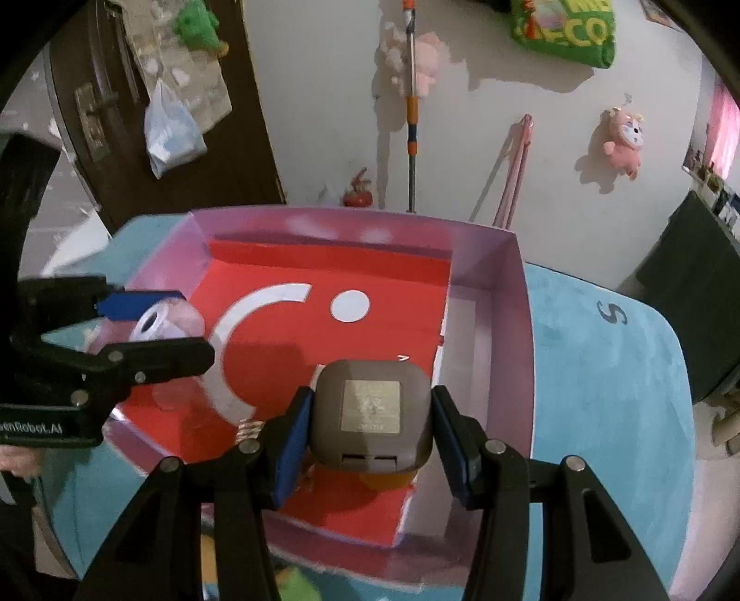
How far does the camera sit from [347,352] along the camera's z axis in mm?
211

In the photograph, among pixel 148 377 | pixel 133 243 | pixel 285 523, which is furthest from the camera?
pixel 133 243

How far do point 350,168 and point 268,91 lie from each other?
0.523 m

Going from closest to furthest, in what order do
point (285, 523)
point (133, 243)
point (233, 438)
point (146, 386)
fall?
point (285, 523) → point (233, 438) → point (146, 386) → point (133, 243)

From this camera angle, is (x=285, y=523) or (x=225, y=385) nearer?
(x=285, y=523)

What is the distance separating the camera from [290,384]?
19.9cm

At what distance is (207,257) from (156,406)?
17.3 cm

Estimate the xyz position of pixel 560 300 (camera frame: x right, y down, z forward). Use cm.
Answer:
(18.2, -2.0, 22.8)

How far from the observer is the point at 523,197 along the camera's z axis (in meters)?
0.902

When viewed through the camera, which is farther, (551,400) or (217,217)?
(217,217)

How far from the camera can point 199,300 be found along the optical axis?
25.5cm

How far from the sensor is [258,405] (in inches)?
7.48

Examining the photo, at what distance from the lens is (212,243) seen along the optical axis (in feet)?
0.874

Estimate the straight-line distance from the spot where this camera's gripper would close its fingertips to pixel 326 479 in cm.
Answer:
7.5

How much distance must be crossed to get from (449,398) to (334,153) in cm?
119.9

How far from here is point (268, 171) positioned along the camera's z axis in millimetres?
1132

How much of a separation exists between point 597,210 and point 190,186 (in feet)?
4.967

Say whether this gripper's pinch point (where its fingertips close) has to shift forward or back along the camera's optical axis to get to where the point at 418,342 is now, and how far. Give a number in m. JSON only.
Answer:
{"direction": "forward", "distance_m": 0.079}

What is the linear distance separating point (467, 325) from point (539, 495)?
16.7cm

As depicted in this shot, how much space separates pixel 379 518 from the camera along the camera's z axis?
0.461ft

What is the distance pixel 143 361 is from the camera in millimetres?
85

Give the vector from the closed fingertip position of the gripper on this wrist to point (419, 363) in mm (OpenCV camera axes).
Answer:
(33, -6, 70)

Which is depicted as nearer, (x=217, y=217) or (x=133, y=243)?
(x=217, y=217)

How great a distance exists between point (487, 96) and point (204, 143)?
91.6cm

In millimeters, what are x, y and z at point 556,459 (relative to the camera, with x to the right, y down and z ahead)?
(129, 97, 149)

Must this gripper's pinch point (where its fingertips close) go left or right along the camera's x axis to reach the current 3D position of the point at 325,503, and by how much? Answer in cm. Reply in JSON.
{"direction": "left", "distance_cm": 2.9}

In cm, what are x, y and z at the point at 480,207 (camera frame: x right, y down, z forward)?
(44.0, -45.6, 102.2)
